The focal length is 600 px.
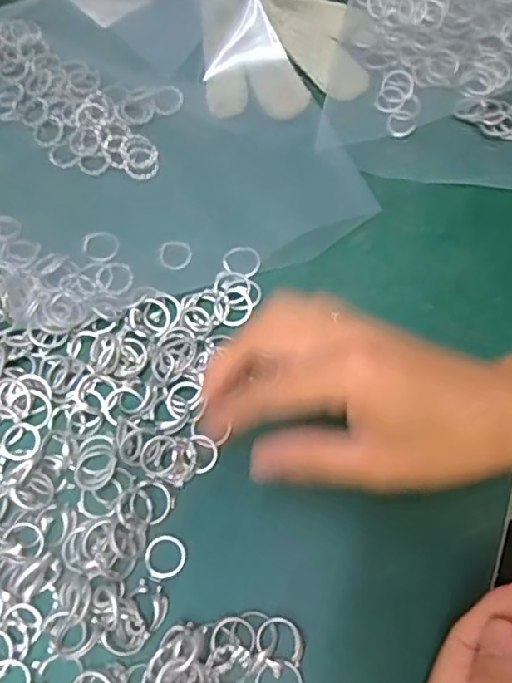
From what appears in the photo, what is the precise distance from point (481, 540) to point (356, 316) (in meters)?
0.12

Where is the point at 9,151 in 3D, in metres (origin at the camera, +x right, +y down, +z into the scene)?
(-0.166, -0.127, 0.420)

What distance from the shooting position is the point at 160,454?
30.8cm

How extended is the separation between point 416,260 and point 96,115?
23.7 centimetres

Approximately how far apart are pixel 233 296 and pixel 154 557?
150 millimetres

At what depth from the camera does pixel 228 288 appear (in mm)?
353

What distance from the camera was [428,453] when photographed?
0.23 metres

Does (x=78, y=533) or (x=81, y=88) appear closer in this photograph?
(x=78, y=533)

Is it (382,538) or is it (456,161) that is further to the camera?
(456,161)

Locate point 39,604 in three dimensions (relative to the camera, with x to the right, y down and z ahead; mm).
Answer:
(-103, 126, 281)

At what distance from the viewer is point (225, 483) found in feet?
0.99

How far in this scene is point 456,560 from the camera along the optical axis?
0.28m

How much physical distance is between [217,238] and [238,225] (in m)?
0.02

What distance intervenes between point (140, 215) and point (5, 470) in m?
0.17

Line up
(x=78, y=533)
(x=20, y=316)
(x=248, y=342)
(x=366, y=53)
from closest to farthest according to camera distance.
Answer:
(x=248, y=342) → (x=78, y=533) → (x=20, y=316) → (x=366, y=53)

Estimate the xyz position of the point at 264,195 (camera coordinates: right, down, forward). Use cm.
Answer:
(0.6, -9.0, 38.2)

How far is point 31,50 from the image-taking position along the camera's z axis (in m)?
0.46

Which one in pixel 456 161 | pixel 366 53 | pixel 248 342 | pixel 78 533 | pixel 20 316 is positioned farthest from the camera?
pixel 366 53

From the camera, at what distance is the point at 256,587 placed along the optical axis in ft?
0.93

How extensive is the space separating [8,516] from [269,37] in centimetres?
34.0

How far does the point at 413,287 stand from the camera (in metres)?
0.34

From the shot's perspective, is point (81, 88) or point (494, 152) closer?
point (494, 152)

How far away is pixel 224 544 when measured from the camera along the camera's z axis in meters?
0.29
